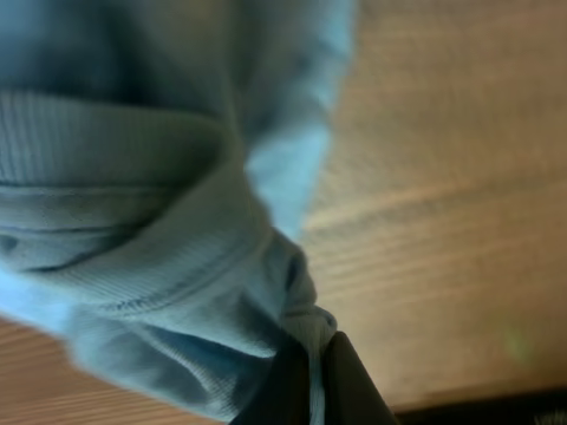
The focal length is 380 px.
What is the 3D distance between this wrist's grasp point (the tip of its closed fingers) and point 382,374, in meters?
0.198

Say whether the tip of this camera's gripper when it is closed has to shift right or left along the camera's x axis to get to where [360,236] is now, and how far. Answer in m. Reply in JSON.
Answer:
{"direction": "right", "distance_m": 0.032}

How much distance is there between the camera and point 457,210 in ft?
0.619

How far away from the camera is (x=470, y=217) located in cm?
19.2

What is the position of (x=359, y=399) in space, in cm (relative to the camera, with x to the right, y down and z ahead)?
(1.2, 3.0, 6.0)

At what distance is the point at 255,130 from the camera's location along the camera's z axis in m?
0.155

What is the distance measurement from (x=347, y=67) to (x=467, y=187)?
3.36 inches

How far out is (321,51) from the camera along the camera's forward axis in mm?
144

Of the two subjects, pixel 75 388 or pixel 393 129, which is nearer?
pixel 393 129

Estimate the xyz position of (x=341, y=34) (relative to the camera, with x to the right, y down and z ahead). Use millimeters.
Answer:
(22, -66, 141)

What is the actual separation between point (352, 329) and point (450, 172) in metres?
0.116

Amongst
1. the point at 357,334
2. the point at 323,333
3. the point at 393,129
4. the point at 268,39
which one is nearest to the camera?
the point at 323,333

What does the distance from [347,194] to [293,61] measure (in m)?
0.066

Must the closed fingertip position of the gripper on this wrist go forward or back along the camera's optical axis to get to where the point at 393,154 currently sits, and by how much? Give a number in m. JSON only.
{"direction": "forward", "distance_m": 0.075}

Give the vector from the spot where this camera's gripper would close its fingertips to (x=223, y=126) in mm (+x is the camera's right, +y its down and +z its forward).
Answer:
(-29, -65, 46)

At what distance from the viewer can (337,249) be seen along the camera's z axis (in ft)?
0.656

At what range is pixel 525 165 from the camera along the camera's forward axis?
0.176 metres

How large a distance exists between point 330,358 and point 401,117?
0.385ft

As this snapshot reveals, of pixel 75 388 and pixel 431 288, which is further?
pixel 75 388

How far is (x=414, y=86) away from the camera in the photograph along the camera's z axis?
0.503 feet

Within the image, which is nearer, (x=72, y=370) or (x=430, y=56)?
(x=430, y=56)

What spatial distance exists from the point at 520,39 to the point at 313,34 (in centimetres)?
8.3

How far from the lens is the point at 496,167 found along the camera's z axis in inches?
6.90

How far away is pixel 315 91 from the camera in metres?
0.152

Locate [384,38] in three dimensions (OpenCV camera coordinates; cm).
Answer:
(3.9, -6.7, 14.3)

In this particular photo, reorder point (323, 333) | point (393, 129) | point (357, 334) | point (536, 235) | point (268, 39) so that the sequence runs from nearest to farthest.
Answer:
point (323, 333) → point (268, 39) → point (393, 129) → point (536, 235) → point (357, 334)

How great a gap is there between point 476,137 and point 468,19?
0.051m
